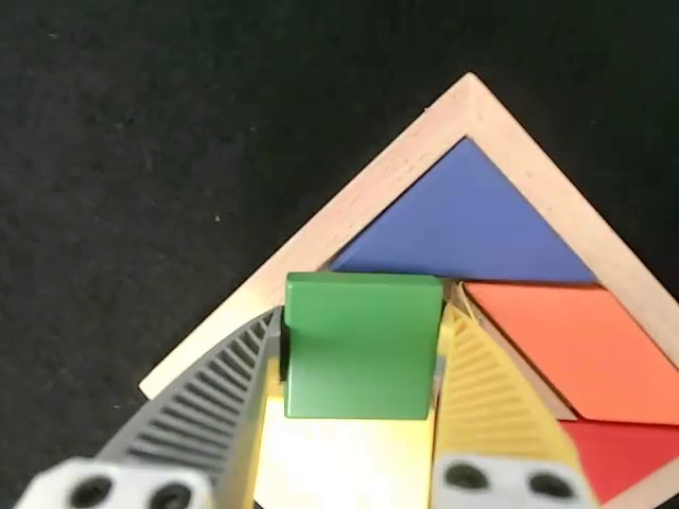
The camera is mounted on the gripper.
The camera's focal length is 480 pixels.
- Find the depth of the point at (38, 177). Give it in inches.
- Estimated at 5.2 inches.
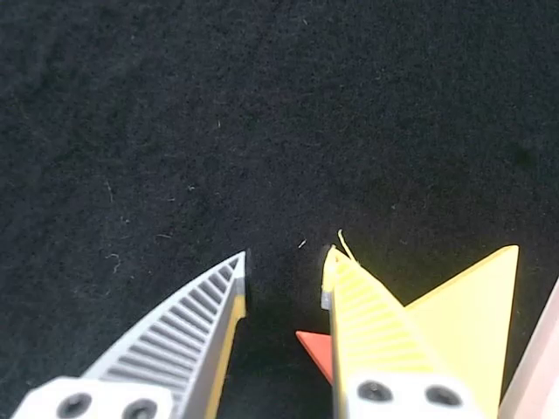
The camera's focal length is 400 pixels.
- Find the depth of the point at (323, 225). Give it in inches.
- Estimated at 6.0 inches.
